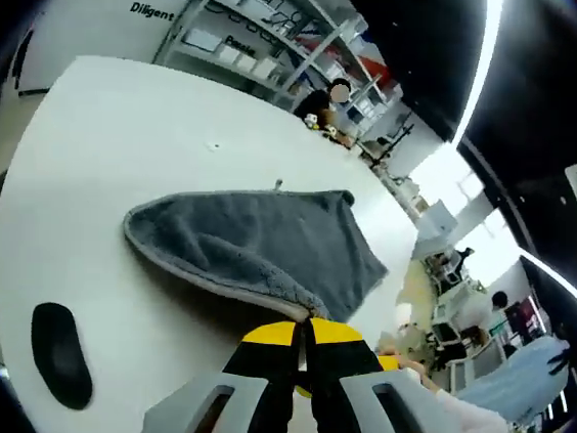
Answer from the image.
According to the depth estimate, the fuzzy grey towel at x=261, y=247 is 0.358 metres from the camera.
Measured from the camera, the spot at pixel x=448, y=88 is 2.666 metres away.
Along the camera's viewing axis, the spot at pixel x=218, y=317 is 0.237 metres out.
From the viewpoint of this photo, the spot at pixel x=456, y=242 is 4.561 metres away.
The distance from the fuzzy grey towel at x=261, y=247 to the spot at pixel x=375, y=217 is 0.802 metres.
